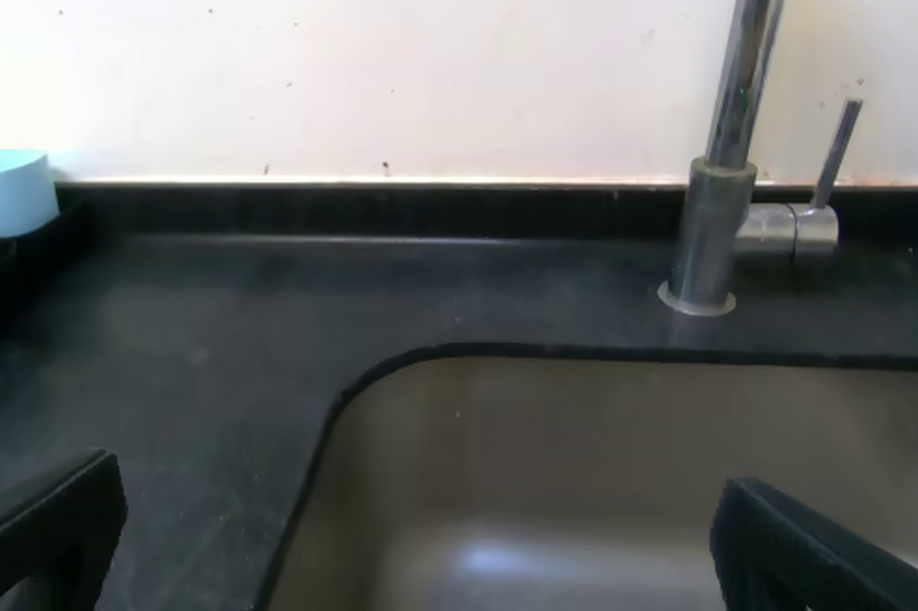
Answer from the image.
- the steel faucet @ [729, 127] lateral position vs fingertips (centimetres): right 17.4
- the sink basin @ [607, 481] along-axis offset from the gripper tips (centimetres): 22.2
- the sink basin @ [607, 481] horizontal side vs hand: right
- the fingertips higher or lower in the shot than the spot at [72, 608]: higher
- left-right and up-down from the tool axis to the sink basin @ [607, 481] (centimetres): right 12.0 / down 22.8
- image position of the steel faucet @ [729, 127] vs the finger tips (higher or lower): higher
